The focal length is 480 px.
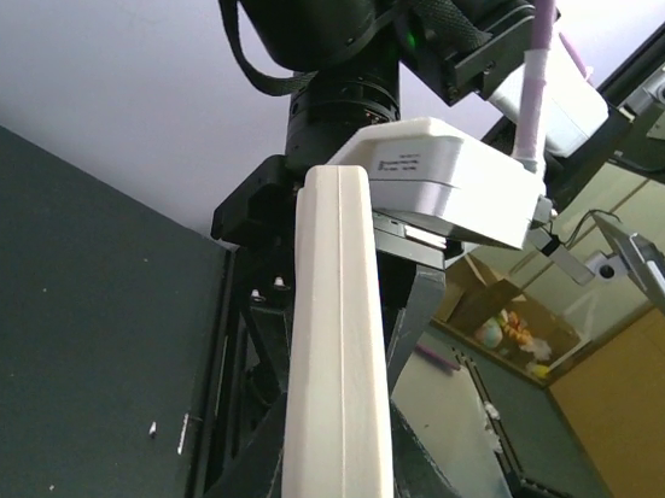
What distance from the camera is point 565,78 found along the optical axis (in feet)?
1.066

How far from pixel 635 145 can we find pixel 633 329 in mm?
3212

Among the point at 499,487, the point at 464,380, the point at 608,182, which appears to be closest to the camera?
the point at 499,487

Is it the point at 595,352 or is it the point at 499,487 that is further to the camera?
the point at 595,352

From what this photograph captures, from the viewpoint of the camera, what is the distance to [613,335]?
350.0 centimetres

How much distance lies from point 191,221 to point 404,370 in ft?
1.423

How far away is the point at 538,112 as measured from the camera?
0.497 feet

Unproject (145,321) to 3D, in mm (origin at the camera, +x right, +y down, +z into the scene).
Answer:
(-204, 79, 514)

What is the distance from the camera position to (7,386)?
37.0cm

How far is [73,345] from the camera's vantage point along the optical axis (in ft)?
1.425

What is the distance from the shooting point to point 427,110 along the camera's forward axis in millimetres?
715

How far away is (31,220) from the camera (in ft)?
1.678

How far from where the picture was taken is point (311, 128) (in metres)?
0.215

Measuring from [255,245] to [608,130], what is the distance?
13.15 inches

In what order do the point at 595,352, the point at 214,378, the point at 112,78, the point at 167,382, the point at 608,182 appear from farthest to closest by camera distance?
the point at 595,352, the point at 608,182, the point at 112,78, the point at 214,378, the point at 167,382

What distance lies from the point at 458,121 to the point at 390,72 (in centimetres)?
52.9

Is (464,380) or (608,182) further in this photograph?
(608,182)

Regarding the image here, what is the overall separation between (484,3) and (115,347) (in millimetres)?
430

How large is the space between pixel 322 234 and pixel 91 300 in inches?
18.63

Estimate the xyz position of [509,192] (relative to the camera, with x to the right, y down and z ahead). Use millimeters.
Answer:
(52, -17, 139)

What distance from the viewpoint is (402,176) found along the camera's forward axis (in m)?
0.144

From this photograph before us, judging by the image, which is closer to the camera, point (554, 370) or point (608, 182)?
point (608, 182)

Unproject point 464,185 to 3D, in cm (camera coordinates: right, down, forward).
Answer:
(3.6, -1.8, 13.2)
